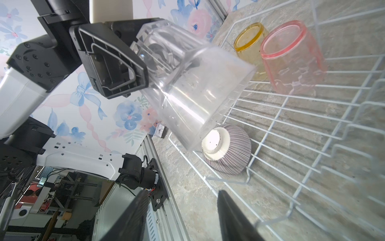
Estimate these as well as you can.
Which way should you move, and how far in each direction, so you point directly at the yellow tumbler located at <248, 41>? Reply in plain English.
Move the gripper 141 millimetres right and 98 millimetres up.
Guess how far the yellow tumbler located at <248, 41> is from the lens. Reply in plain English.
Around 281 millimetres.
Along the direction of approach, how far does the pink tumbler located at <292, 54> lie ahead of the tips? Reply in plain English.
160 millimetres.
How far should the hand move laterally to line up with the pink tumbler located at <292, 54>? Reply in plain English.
Maybe 168 millimetres right.
